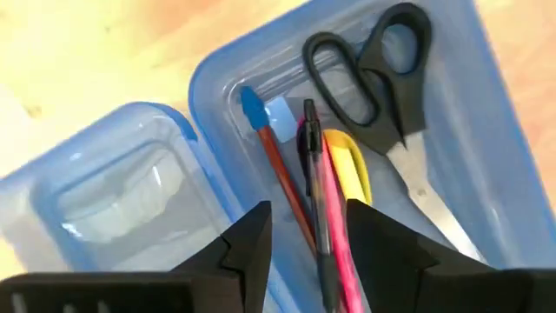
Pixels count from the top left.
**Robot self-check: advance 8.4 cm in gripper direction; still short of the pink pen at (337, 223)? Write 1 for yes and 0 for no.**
0

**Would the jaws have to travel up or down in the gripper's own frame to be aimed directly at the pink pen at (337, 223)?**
You'd move down.

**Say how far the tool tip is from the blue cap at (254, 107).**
About 75 mm straight-line.

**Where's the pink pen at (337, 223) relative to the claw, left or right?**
Right, as far as I can tell.

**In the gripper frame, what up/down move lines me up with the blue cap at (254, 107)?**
The gripper should go 29 mm up.

